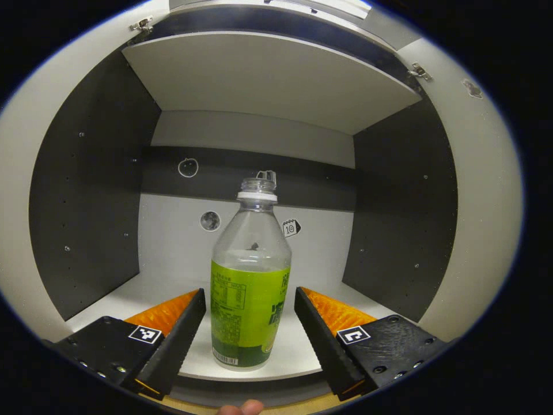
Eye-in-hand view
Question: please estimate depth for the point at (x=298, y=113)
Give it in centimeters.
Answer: 34.0 cm

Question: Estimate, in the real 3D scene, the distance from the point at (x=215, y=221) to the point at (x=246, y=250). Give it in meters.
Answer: 0.236 m

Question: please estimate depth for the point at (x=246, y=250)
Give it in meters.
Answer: 0.114 m

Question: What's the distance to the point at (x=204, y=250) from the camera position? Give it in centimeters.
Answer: 32.8 cm

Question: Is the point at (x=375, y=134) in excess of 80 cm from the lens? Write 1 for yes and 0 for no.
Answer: 0

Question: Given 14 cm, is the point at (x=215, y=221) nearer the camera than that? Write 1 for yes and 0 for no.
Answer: 0

